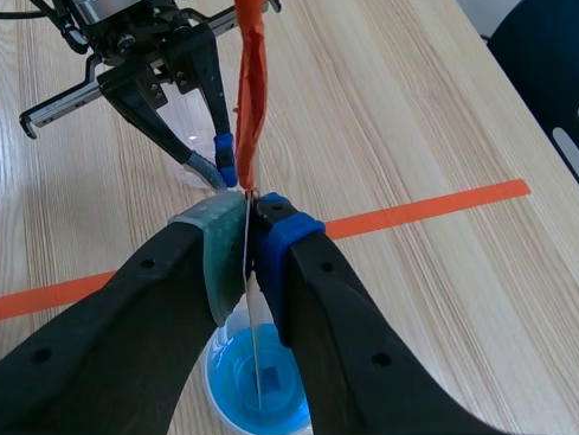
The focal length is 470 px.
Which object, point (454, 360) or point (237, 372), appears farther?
point (454, 360)

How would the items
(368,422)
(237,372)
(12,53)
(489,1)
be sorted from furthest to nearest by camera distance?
(489,1)
(12,53)
(237,372)
(368,422)

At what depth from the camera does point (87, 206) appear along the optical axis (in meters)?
0.434

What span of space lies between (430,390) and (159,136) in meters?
0.226

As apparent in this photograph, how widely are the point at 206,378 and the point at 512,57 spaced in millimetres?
639

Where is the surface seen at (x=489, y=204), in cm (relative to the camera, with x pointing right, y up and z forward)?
(20.9, 1.4, 48.1)

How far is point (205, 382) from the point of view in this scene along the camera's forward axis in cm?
37.6

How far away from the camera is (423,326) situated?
416 millimetres

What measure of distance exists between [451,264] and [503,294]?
55 mm

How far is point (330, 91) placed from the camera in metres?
0.528

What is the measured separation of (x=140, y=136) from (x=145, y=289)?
42.5 cm

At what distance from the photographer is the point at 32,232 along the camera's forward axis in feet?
1.368

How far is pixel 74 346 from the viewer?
0.067 metres

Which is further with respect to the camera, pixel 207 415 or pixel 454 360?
pixel 454 360

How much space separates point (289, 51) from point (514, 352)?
402 millimetres

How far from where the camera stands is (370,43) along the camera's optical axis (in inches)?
22.48

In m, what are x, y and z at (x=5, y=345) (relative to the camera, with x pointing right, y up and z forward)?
(-0.226, -0.102, 0.371)

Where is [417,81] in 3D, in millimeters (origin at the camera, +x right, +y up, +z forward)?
(154, 164, 550)

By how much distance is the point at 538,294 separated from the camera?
44.0 centimetres

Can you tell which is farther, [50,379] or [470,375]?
[470,375]

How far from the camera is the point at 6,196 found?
43.0cm

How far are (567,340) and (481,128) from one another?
0.242 metres

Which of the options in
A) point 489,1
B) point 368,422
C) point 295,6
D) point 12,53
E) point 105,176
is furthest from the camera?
point 489,1
